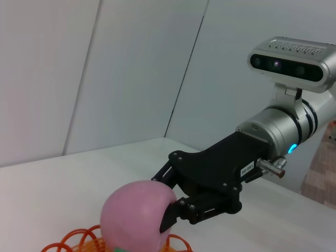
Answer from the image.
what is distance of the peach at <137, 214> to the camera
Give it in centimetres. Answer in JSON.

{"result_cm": 24.3}

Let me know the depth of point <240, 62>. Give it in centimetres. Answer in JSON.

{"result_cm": 82.9}

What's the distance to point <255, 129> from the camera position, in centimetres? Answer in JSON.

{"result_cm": 32.4}

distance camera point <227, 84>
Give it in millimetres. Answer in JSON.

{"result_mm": 847}

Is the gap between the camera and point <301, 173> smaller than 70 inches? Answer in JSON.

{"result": true}

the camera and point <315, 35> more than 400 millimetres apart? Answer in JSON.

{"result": true}

